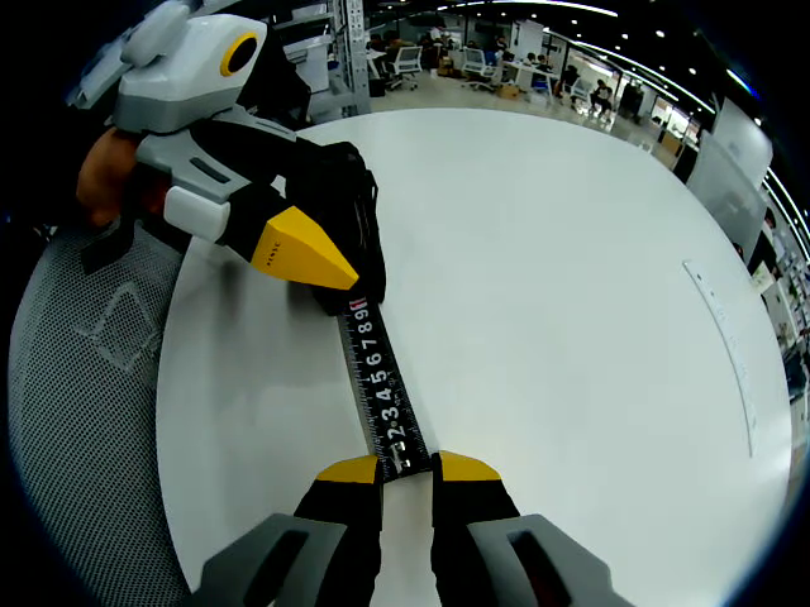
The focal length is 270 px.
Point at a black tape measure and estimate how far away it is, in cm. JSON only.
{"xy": [384, 404], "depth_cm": 11.9}
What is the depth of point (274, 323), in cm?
16.6
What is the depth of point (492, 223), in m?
0.211
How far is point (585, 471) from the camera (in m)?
0.116
